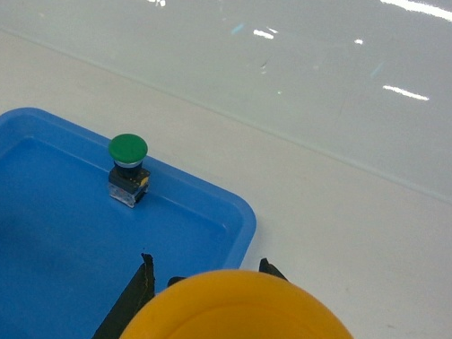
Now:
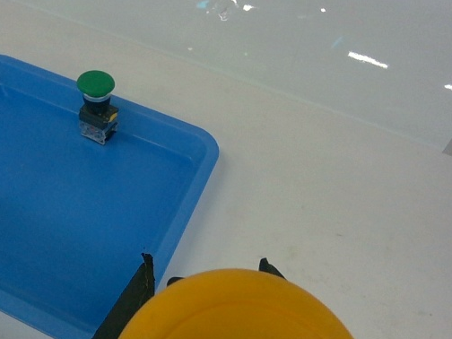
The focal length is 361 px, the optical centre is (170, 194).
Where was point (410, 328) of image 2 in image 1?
out of view
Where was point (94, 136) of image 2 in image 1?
[123, 199]
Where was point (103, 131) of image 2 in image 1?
[133, 195]
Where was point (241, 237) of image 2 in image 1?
hidden
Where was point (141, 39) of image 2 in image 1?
[177, 89]
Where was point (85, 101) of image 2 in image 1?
[116, 166]
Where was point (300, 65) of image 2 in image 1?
[346, 122]
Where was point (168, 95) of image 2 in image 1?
[202, 152]
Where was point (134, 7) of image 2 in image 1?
[171, 58]
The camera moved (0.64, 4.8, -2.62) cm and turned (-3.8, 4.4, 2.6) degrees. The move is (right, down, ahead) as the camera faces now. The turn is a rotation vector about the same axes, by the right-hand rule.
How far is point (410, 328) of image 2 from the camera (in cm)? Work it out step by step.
Match in image 1: out of view, so can't triangulate
Depth by eye ≈ 33.0 cm
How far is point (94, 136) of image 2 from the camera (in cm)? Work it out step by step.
Match in image 1: (123, 199)
Lens distortion: small
Without the rotation = (123, 199) rotated by (3.8, -4.4, -2.6) degrees = (94, 178)
Parallax in y = 178 - 136 = 42 px
Pixels from centre = 178 - 194 = -16 px
Depth = (focal length × move down - pixels from centre × move ahead) / parallax = (361 × 4.8 - (-16) × (-2.62)) / 42 = (1732.8 - 41.92) / 42 = 1690.88 / 42 = 40.3 cm
